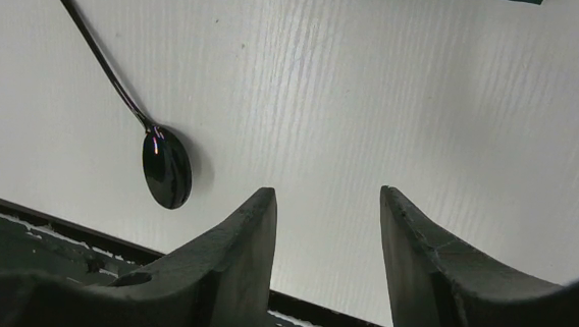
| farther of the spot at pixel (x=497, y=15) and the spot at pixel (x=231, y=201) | spot at pixel (x=231, y=201) |
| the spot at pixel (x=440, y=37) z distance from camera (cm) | 22 |
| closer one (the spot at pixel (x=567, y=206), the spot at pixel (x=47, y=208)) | spot at pixel (x=567, y=206) |
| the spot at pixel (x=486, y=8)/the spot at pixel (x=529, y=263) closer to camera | spot at pixel (x=486, y=8) |
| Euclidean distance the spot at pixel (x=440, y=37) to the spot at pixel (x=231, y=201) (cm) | 17 |
